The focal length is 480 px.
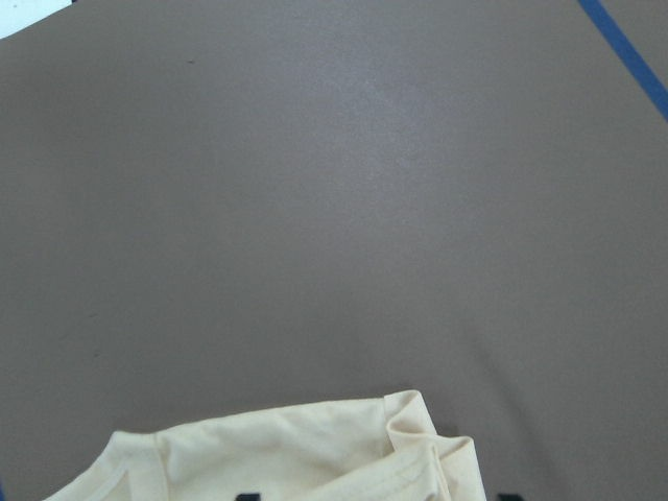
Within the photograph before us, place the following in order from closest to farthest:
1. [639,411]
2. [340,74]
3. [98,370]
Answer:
[639,411]
[98,370]
[340,74]

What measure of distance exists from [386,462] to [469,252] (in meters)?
0.109

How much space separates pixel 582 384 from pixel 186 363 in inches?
7.66

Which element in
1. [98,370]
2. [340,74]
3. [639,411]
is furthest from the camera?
[340,74]

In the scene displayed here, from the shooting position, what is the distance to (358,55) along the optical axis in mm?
279

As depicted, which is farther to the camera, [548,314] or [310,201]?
[310,201]

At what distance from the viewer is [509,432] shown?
225 millimetres

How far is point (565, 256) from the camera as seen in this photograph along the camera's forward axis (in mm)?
240

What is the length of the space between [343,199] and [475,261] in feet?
0.248

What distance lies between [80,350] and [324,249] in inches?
5.56

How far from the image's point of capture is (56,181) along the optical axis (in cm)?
28.4

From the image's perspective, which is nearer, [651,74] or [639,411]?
[639,411]

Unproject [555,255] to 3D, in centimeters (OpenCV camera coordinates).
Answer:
(11.0, 0.3, 24.1)

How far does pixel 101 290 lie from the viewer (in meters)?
0.265

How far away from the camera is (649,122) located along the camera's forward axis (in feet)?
0.820

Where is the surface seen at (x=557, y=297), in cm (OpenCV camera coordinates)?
(10.9, 2.4, 23.6)

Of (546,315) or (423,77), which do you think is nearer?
(546,315)

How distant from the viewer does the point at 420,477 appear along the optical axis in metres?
0.216

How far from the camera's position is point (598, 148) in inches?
9.85

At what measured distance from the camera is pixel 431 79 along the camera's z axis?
27.0cm

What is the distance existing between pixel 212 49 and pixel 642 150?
0.808 ft

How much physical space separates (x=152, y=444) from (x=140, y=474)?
0.050 feet

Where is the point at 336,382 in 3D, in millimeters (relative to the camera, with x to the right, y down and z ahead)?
(1, 66, 239)
